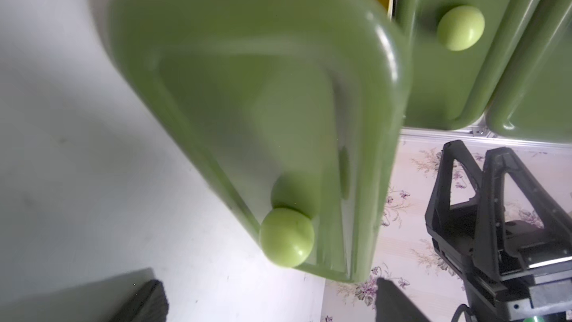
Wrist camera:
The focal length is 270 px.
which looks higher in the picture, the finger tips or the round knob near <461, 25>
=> In the picture, the round knob near <461, 25> appears higher than the finger tips.
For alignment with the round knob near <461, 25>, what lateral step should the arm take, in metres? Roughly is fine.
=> Best guess: 0.11 metres right.
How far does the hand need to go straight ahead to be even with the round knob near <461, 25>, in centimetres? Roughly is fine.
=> About 10 centimetres, forward only.
